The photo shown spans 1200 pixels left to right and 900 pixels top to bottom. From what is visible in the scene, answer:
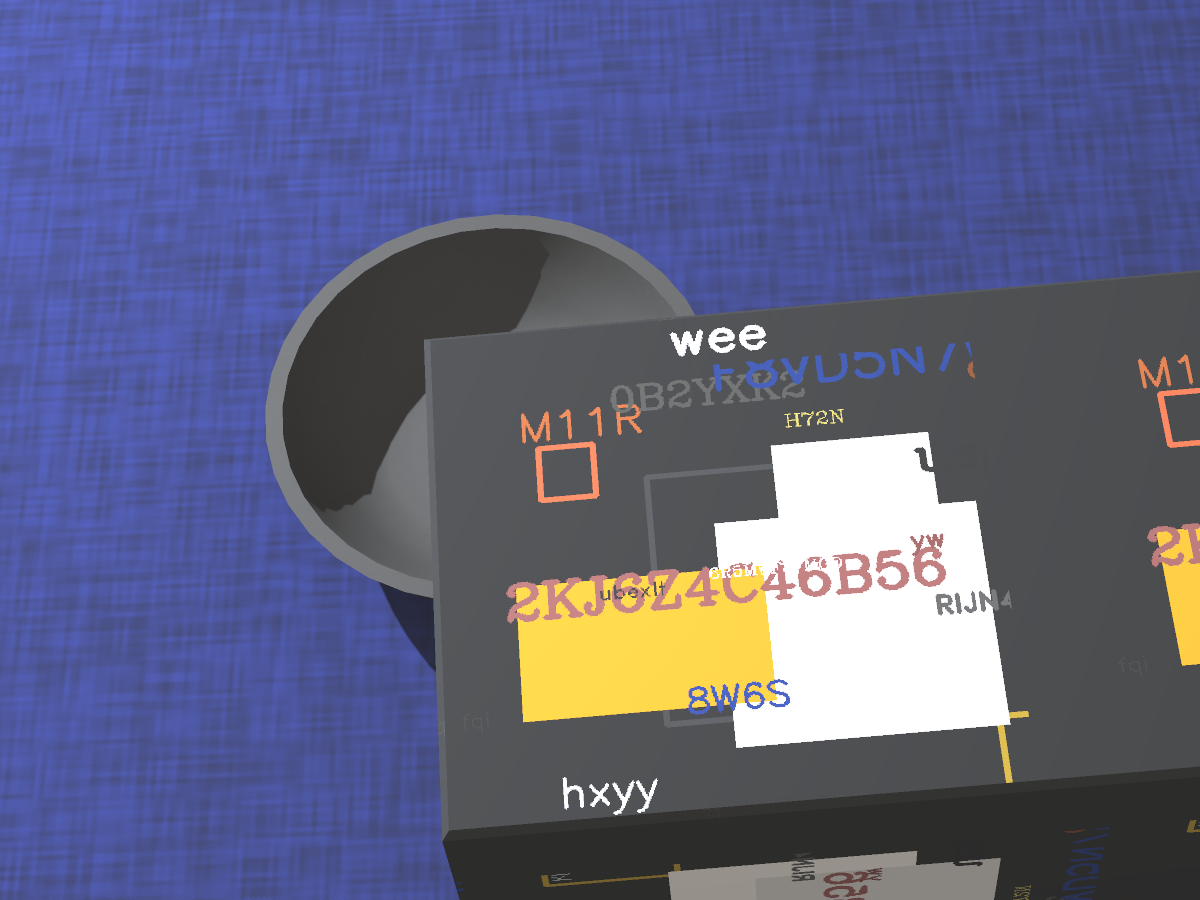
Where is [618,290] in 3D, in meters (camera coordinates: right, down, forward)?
(0.003, -0.029, 0.486)

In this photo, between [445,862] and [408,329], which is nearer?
[445,862]

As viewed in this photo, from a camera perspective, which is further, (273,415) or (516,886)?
(273,415)

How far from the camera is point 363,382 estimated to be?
1.602 feet

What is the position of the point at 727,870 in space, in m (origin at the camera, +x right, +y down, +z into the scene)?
(0.013, 0.044, 0.287)

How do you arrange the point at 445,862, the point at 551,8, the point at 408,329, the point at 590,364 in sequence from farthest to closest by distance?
1. the point at 551,8
2. the point at 408,329
3. the point at 445,862
4. the point at 590,364

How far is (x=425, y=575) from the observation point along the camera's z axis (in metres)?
0.46

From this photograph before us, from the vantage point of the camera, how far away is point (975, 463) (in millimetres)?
293

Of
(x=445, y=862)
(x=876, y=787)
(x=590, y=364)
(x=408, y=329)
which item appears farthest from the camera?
(x=408, y=329)

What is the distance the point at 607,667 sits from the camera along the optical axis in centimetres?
28.3

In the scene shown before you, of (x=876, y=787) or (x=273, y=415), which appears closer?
(x=876, y=787)

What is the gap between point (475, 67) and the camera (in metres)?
0.53

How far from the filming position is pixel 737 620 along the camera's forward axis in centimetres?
28.5

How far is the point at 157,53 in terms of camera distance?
539 millimetres

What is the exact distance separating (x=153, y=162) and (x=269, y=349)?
5.1cm

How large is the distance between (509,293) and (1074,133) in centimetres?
11.3

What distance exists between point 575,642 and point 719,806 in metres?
0.02

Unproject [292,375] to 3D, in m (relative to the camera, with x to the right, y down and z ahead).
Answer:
(-0.054, -0.013, 0.476)

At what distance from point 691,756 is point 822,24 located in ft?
0.92

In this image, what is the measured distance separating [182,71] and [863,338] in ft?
0.88

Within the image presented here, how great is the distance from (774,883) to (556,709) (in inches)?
1.26

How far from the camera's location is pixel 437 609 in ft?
0.95

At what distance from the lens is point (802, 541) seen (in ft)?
0.95
